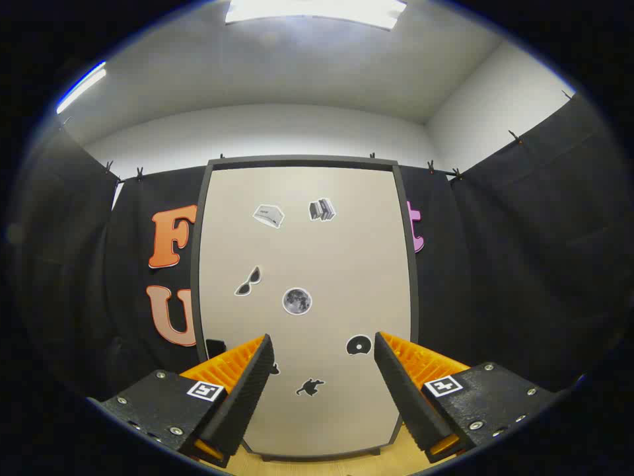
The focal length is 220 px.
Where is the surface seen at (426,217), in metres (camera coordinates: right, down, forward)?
(0.579, -0.131, 1.037)

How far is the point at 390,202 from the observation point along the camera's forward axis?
0.378 m

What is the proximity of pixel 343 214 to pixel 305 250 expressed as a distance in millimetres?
95

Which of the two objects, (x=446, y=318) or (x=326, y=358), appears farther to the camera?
(x=446, y=318)

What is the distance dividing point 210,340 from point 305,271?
0.207 metres

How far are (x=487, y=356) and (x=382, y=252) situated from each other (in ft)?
2.779

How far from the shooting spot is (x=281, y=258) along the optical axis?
0.332m

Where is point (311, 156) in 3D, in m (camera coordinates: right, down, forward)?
(-0.012, -0.185, 0.401)

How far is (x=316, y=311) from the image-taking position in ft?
1.015

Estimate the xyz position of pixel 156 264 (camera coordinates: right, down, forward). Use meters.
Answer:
(-0.834, 0.147, 0.893)

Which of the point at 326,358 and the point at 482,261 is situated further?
the point at 482,261

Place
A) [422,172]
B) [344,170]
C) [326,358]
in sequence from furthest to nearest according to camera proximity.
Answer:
1. [422,172]
2. [344,170]
3. [326,358]

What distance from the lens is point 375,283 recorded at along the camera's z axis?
1.078ft

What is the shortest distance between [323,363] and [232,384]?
0.258 m

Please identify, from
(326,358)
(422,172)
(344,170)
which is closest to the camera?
(326,358)

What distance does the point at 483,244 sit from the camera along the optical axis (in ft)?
2.458

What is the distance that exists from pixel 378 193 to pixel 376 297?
0.213 meters

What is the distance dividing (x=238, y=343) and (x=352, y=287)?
20.9 cm

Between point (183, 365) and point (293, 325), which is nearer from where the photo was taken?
point (293, 325)

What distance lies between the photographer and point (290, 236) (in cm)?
34.4

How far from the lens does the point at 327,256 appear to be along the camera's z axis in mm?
338

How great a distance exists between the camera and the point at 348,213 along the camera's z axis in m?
0.364

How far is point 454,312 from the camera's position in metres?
0.800
